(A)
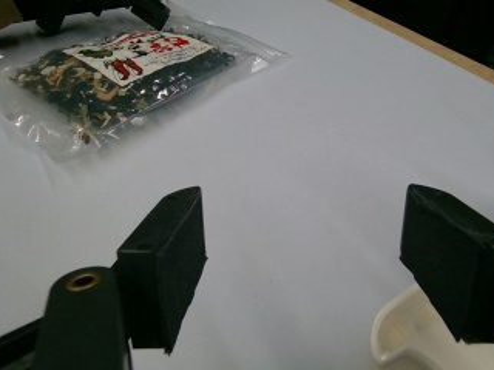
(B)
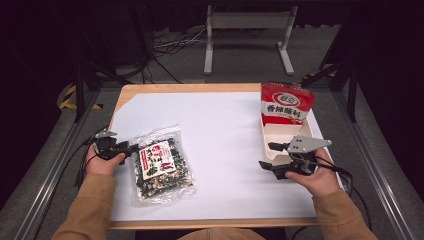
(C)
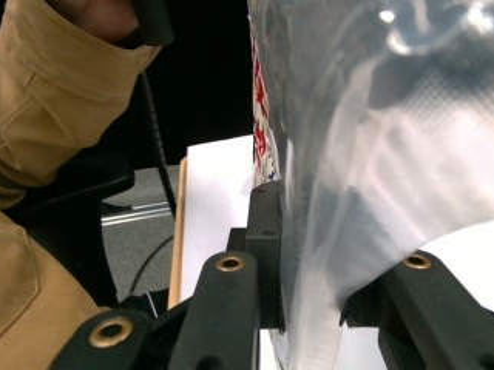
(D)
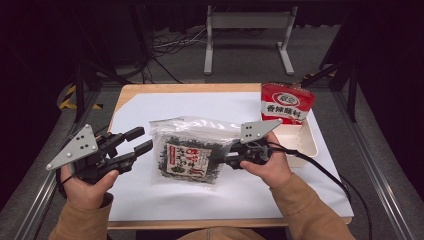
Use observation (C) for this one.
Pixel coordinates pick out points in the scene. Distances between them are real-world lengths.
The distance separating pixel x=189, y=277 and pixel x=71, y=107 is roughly 20.5 centimeters.
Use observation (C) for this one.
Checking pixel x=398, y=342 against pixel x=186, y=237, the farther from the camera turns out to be pixel x=186, y=237.
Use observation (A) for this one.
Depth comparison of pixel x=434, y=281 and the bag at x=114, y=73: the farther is the bag at x=114, y=73.
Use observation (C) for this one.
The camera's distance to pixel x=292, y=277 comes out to 7.3 centimeters.
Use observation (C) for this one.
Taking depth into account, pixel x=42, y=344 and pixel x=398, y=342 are 24.4 centimeters apart.
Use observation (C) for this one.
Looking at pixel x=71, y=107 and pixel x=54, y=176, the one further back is pixel x=54, y=176.
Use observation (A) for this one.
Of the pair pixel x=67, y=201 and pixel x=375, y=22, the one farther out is pixel x=375, y=22.
